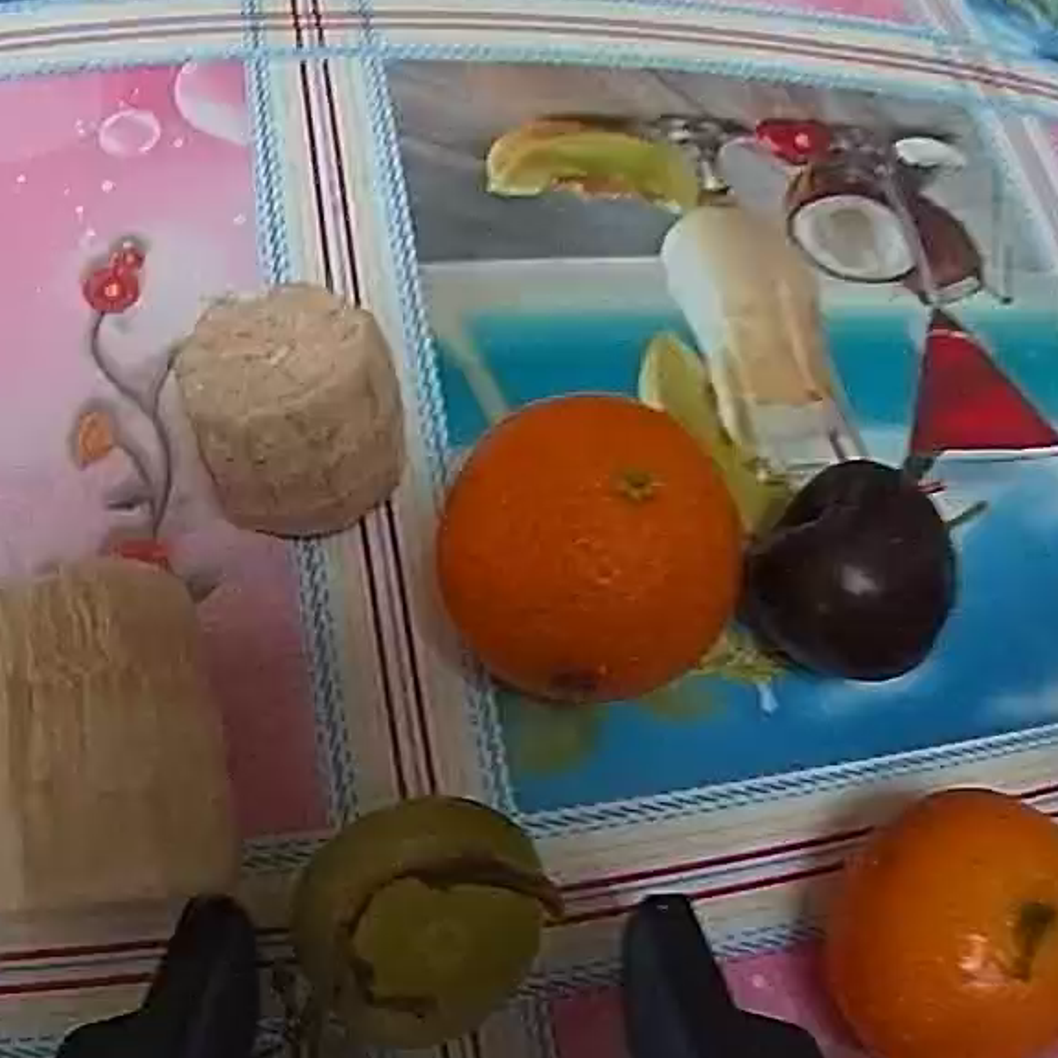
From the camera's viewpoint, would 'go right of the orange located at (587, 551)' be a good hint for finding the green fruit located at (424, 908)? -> no
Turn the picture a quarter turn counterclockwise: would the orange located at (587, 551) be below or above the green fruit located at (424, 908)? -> above
